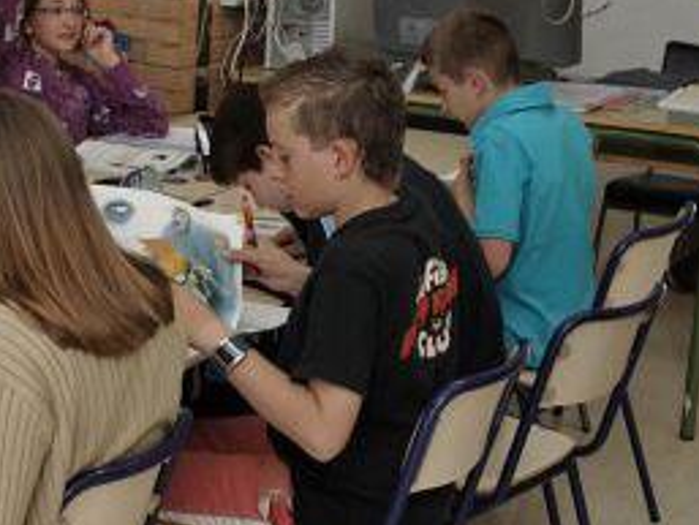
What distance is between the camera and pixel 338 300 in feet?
7.68

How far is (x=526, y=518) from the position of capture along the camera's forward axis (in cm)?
385

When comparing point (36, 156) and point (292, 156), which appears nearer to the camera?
point (36, 156)

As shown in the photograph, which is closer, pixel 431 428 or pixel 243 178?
pixel 431 428

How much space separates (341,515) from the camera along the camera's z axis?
8.18 feet

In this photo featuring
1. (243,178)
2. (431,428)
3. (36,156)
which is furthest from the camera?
(243,178)

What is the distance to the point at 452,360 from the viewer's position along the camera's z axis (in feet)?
8.51

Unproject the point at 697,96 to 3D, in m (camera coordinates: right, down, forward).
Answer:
(0.94, -0.45, 4.88)

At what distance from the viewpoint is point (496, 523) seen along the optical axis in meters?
3.80

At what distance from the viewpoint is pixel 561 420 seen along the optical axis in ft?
14.7

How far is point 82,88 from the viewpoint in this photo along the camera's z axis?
414 cm

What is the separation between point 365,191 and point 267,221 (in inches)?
38.7

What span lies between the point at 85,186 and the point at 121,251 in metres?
0.10

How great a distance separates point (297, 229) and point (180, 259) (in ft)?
2.27

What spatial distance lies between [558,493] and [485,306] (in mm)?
1517

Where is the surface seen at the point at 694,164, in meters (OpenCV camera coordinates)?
(0.90, -0.26, 4.70)

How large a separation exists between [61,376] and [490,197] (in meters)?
1.57

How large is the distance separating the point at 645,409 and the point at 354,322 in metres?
2.45

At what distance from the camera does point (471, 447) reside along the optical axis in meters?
2.53

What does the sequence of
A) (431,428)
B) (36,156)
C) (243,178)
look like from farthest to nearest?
1. (243,178)
2. (431,428)
3. (36,156)

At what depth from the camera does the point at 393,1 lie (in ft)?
15.4

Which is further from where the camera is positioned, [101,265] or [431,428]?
[431,428]

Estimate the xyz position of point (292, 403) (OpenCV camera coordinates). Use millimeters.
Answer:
(-78, 192, 2341)
